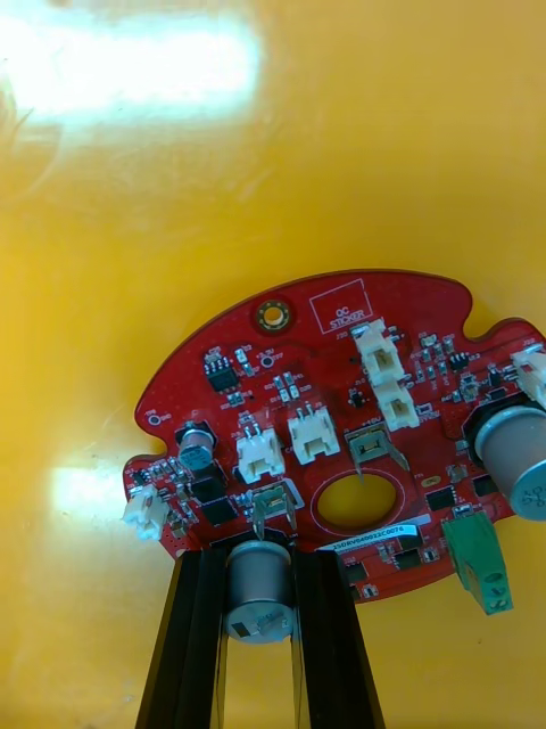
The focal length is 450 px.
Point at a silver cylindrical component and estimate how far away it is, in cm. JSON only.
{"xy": [259, 586], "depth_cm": 9.0}
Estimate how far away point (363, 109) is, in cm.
7.9
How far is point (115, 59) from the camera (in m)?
0.077
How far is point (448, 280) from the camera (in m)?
0.078
